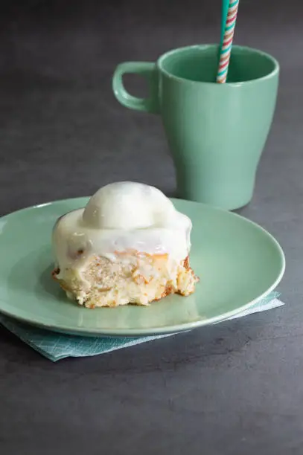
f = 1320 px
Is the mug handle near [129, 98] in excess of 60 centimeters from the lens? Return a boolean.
True
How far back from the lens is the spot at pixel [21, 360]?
Maybe 75.0 centimeters.
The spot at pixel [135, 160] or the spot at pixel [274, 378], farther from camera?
The spot at pixel [135, 160] is further away.
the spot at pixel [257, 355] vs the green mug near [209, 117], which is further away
That's the green mug near [209, 117].
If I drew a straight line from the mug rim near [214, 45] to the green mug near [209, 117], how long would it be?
Around 7.1 centimeters, point to point.
